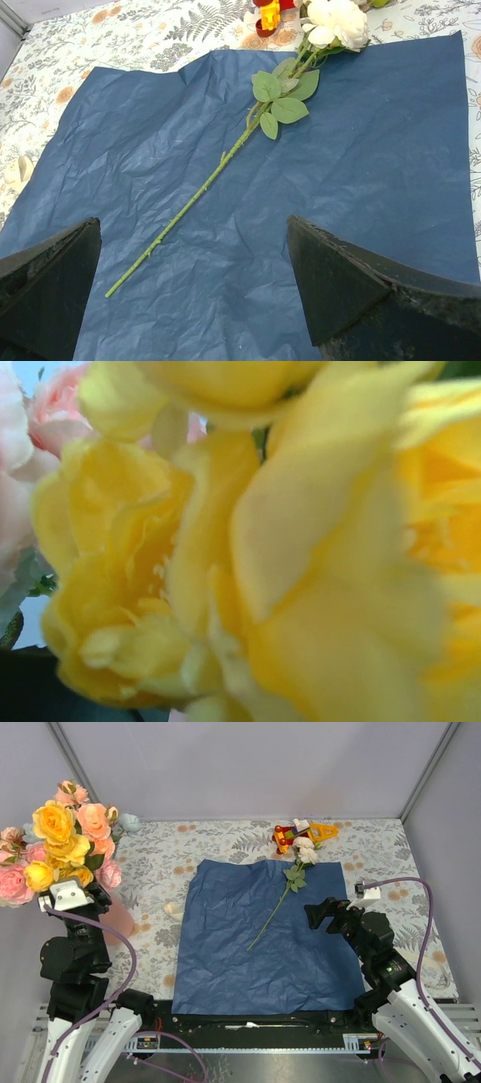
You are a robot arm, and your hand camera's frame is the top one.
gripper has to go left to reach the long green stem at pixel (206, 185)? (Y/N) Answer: N
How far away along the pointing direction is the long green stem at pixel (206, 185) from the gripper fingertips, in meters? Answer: around 0.155 meters
